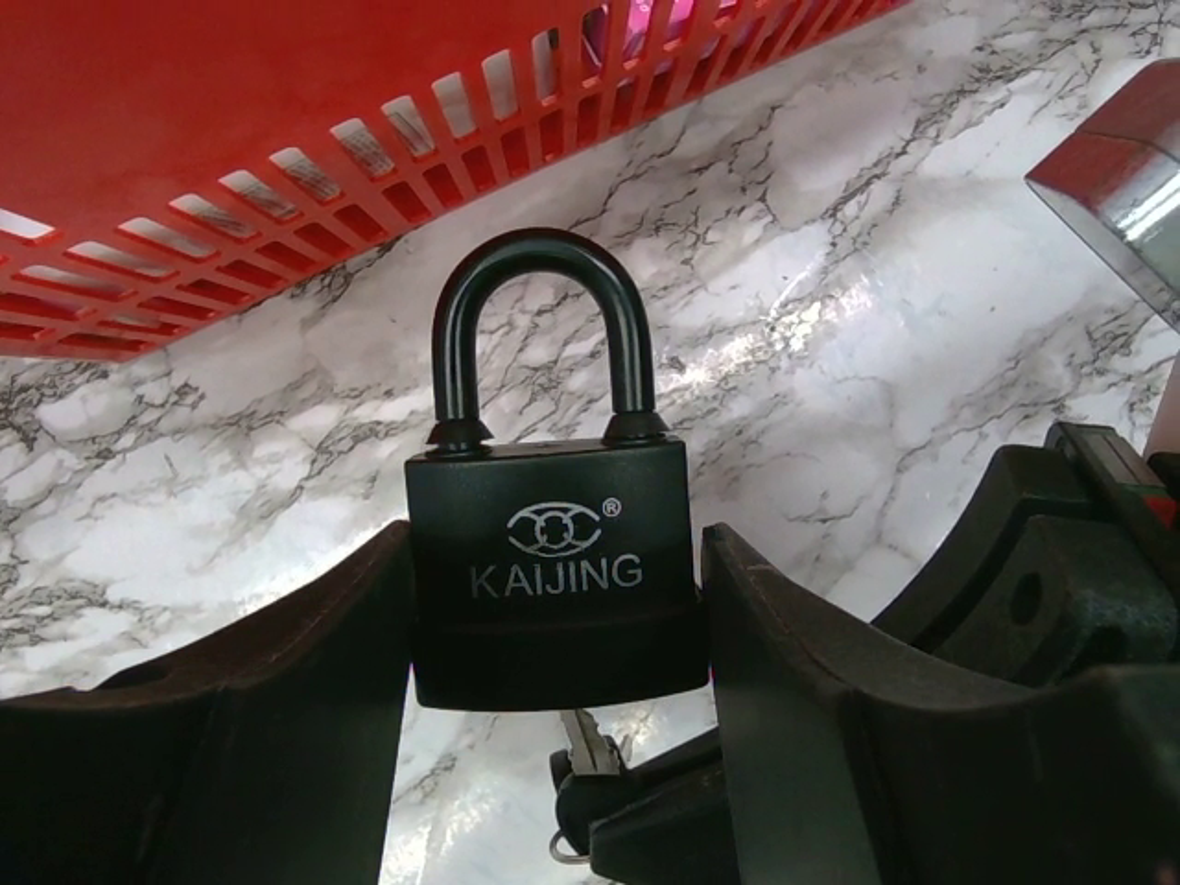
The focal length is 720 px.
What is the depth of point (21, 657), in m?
0.290
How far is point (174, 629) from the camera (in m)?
0.291
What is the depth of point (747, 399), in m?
0.295
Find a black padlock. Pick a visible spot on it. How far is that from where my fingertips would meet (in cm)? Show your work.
Where the fingertips would meet: at (563, 542), depth ~ 14.9 cm
Black padlock: at (559, 598), depth ~ 13.0 cm
Ahead = object depth - fingertip depth = 13.0 - 14.9 = -1.9 cm
Right of the fingertips ~ 0.0 cm
Down from the fingertips ~ 0.8 cm
Total distance = sqrt(ahead**2 + right**2 + down**2) = sqrt((-1.9)**2 + 0.0**2 + 0.8**2) = 2.1 cm
